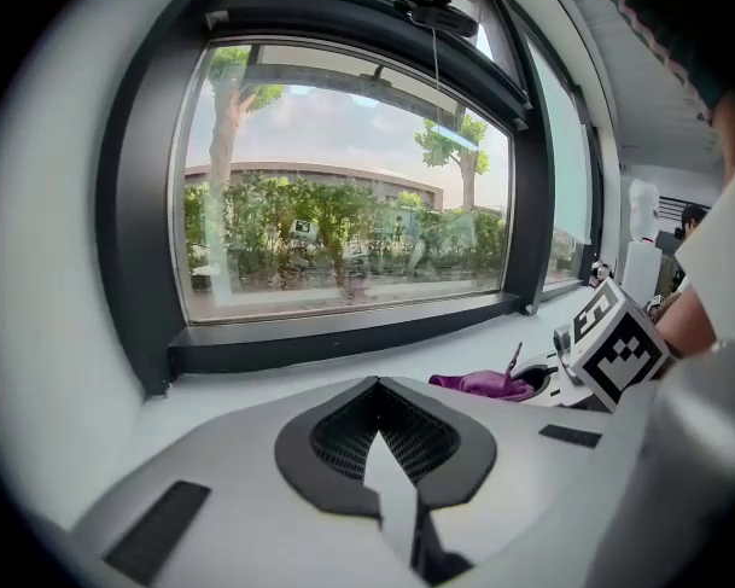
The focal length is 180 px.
Tell me the distance between the camera and the point at (293, 227). I need it in mm. Answer: 305
I need to know which of the point at (332, 266) and the point at (483, 187) is farther from the camera. Answer: point at (483, 187)
How far off is the point at (359, 456) from whoever took this picture? I need it in mm. Answer: 83
